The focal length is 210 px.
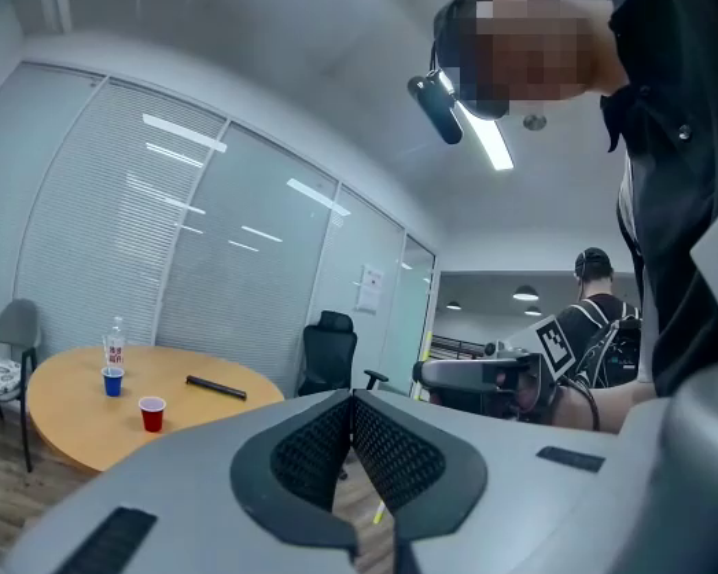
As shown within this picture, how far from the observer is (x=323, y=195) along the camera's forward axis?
1743 millimetres

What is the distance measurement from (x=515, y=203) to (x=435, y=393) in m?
3.446

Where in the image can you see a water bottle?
[116,342]

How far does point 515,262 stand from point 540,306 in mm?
2696

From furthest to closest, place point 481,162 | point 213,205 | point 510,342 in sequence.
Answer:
point 481,162 → point 213,205 → point 510,342

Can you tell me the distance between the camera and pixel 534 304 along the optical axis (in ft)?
13.099

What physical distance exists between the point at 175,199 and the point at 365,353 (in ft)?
7.029

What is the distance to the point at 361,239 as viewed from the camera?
6.787 feet

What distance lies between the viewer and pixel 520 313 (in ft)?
13.613

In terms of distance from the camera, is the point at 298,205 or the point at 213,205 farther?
the point at 298,205

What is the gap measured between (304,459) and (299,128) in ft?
7.136

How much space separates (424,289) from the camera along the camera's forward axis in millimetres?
2941

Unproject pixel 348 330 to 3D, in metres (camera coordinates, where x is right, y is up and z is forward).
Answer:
(-0.095, -0.380, 1.783)

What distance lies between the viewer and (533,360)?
6.88 inches

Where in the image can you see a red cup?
[153,414]

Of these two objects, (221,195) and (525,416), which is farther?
(221,195)

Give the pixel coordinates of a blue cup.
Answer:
(113,381)

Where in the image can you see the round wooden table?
[74,429]

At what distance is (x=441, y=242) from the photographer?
324.4cm

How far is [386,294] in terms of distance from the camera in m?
2.344

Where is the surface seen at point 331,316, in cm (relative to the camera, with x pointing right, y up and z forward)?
(-23.1, -25.1, 172.6)
